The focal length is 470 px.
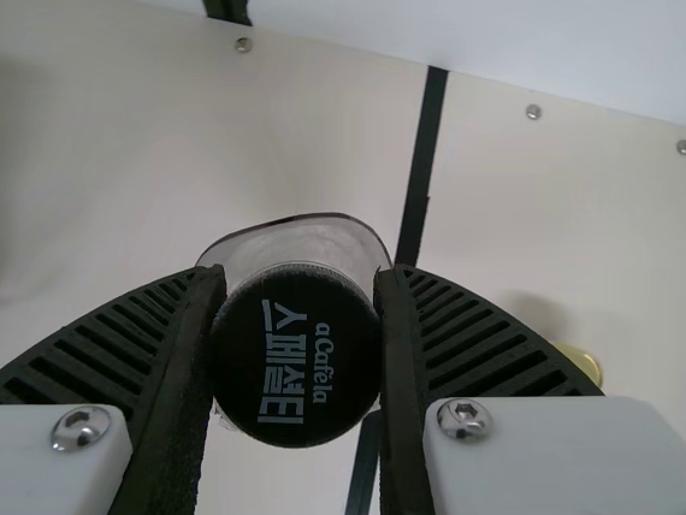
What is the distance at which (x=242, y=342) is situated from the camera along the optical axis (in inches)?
3.89

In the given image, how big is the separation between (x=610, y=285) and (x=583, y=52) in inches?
7.47

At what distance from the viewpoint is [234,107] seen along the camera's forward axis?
1.277 feet

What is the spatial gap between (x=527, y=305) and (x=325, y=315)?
13.11 inches

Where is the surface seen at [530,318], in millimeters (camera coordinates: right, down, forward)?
(154, 50, 391)

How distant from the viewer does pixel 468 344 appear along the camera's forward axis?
88 millimetres

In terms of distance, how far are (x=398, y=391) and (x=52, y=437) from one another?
4.9 cm

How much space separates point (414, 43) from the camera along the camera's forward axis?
0.380m

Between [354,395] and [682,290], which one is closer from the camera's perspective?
[354,395]

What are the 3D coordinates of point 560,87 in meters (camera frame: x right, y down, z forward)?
(0.186, -0.146, 0.401)

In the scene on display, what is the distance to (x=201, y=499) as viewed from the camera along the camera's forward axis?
35.3cm

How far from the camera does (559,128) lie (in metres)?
0.411

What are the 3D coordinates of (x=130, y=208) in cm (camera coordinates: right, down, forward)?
(-17.0, -3.9, 37.4)

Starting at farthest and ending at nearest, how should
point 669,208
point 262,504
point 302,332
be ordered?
point 669,208, point 262,504, point 302,332

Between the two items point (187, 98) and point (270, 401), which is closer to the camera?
point (270, 401)

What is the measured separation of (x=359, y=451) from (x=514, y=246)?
208 mm

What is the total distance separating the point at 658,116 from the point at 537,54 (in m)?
0.142

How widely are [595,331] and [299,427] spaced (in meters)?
0.366

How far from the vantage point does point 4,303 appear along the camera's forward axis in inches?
14.07

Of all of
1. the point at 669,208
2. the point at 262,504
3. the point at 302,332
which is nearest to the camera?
the point at 302,332

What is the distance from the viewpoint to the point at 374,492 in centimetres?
36.5

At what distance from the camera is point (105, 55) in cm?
38.6
